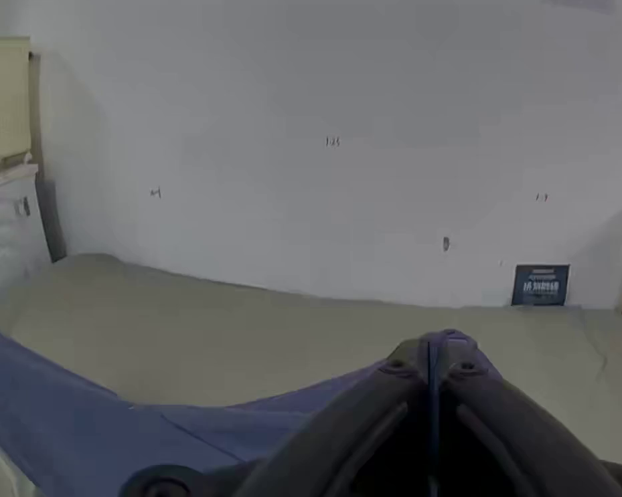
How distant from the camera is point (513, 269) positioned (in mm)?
1022

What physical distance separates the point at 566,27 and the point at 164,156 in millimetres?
1298

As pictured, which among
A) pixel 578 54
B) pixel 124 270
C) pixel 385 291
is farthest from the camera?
pixel 124 270

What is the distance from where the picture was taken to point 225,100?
1.091 m

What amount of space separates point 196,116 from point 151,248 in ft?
1.731

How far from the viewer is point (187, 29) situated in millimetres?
1046

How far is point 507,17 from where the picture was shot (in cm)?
76.4

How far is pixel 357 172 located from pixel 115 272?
962mm

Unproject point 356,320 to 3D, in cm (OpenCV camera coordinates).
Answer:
(12.0, 20.2, 106.7)

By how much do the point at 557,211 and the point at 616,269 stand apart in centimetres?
30.6

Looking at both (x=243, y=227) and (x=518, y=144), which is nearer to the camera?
(x=518, y=144)

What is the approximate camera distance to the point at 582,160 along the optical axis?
0.842m

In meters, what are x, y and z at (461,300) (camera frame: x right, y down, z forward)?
(0.451, 0.169, 1.106)

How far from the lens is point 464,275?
1074 millimetres

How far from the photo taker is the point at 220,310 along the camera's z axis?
113.0cm

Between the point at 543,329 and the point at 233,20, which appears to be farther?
the point at 233,20

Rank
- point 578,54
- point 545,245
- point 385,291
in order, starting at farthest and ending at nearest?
point 385,291
point 545,245
point 578,54

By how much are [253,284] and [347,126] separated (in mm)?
610

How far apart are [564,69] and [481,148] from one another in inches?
12.94

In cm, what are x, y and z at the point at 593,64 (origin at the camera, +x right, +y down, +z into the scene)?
(73.8, -48.8, 73.0)

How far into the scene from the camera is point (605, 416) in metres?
0.562

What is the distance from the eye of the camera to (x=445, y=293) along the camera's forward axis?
3.650ft

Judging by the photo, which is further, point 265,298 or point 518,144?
point 265,298
